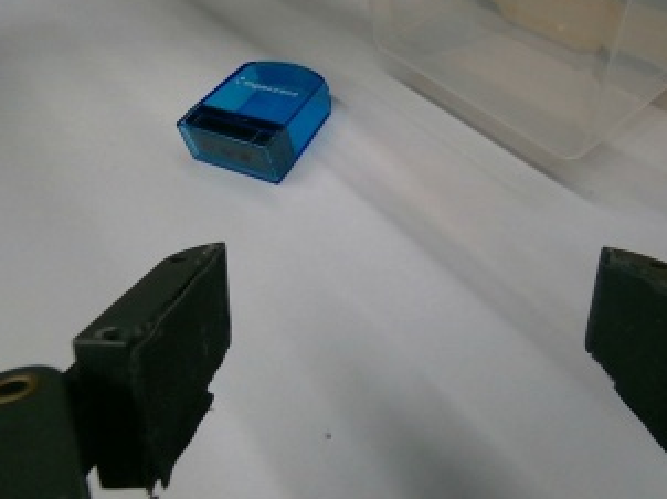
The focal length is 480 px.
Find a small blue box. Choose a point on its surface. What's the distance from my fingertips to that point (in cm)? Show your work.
Where the fingertips would meet: at (399, 262), depth ≈ 11.2 cm
Small blue box: at (250, 126), depth ≈ 20.8 cm
Forward = object depth − fingertip depth = 20.8 − 11.2 = 9.6 cm
Right of the fingertips ≈ -5.7 cm
Down from the fingertips ≈ -5.3 cm
Distance = √(forward² + right² + down²) = √(9.6² + (-5.7)² + (-5.3)²) = 12.4 cm
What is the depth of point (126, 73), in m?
0.286
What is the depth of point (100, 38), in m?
0.318
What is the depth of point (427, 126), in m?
0.223
